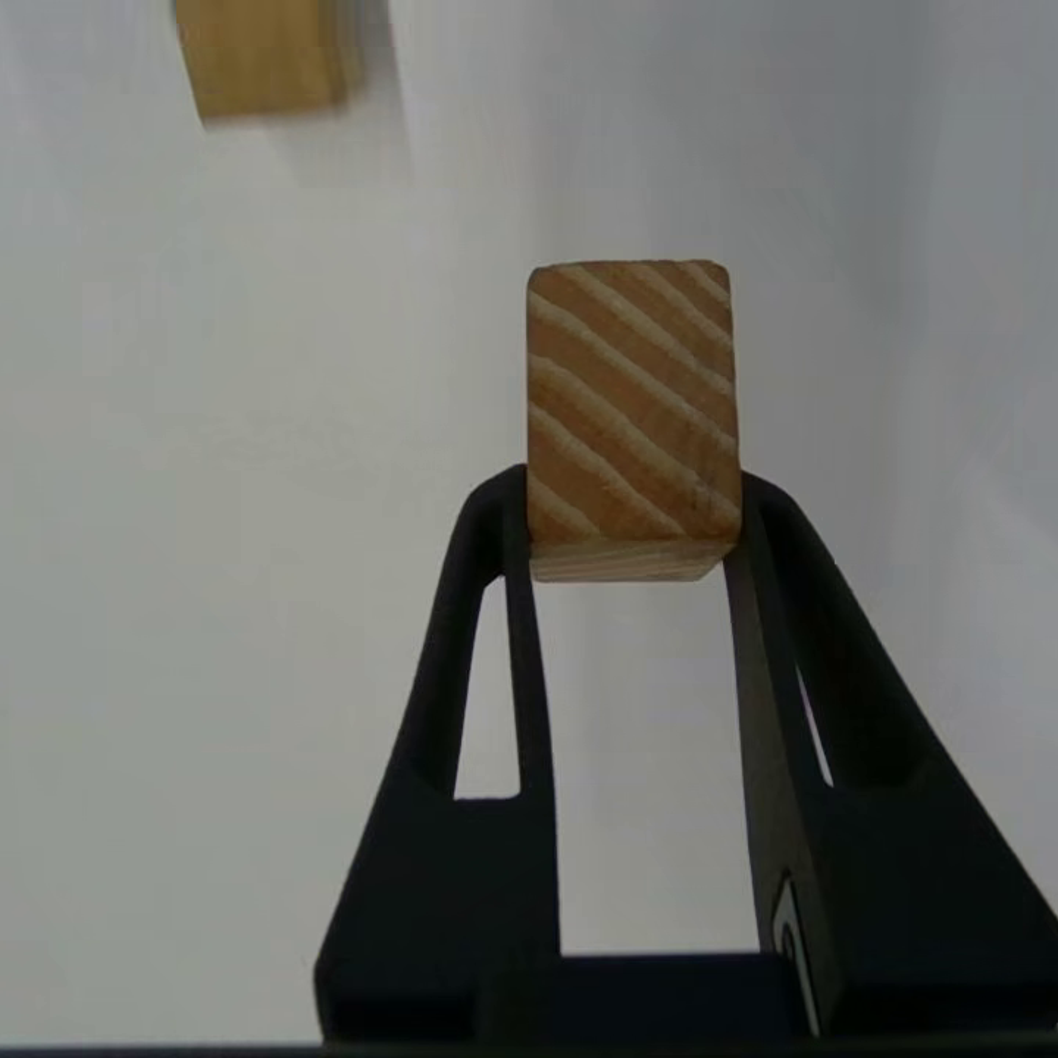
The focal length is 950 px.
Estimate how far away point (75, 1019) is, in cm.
43.4
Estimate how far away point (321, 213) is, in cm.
24.7
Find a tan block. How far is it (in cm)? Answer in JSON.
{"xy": [259, 52], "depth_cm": 18.7}
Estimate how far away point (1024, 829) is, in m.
0.36
